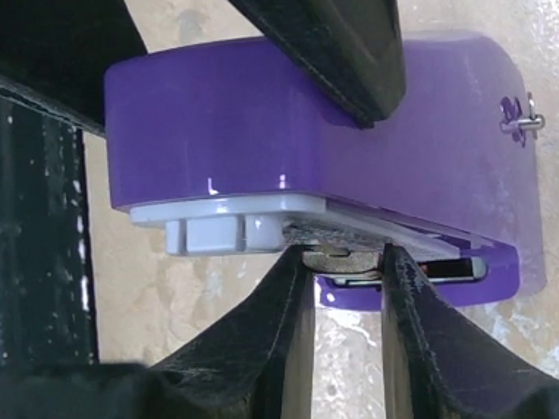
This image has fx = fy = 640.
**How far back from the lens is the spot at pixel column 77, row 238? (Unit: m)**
Approximately 0.358 m.

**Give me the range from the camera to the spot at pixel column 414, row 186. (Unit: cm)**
Approximately 13.3 cm.

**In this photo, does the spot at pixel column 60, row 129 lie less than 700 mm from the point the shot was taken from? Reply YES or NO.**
YES.

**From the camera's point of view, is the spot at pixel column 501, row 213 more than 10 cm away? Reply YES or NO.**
YES.

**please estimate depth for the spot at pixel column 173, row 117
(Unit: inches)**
Approximately 4.0 in.

